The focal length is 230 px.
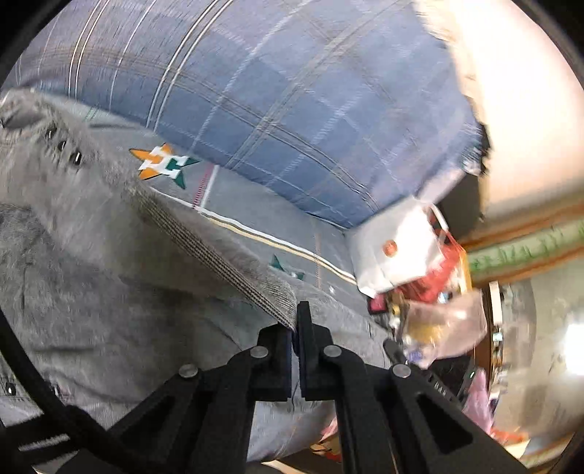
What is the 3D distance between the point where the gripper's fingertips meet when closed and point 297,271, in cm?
24.1

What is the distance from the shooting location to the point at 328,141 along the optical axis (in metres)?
0.331

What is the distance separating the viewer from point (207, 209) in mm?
286

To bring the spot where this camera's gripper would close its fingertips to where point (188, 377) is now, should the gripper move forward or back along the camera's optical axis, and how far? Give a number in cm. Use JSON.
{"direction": "back", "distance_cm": 7.1}

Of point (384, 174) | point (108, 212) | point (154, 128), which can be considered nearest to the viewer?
point (108, 212)

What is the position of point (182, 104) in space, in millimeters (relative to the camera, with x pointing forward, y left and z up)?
(228, 147, 198)

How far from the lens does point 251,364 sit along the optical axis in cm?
7.1

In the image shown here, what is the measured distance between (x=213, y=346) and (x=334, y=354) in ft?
0.582

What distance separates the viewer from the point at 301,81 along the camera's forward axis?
241mm

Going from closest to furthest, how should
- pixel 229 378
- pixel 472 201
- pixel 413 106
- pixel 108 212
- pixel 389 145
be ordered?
pixel 229 378 < pixel 108 212 < pixel 413 106 < pixel 389 145 < pixel 472 201

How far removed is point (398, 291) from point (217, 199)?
1.479 feet

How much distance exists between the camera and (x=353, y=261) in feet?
1.732

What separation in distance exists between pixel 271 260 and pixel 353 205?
0.253 metres

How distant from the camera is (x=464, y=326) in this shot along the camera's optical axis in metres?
0.458

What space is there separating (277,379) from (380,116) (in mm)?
391

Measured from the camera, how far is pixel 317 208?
0.475 meters

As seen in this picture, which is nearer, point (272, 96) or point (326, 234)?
point (272, 96)

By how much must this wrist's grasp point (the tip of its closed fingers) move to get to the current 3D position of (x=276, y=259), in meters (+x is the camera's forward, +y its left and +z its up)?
(0.214, 0.023, 0.021)

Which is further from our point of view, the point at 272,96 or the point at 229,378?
the point at 272,96

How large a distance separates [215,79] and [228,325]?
30.3 centimetres

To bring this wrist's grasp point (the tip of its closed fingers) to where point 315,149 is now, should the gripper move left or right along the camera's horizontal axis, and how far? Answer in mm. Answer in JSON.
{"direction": "right", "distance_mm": 41}

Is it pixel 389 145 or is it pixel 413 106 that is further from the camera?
pixel 389 145

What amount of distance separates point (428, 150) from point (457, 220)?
1.704 feet

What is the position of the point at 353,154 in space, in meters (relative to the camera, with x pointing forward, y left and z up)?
(0.362, -0.111, 0.171)

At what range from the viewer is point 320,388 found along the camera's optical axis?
0.065 meters

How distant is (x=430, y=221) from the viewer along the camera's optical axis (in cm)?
42.4

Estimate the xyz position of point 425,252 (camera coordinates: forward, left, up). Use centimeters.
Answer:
(41.9, -28.8, -0.2)
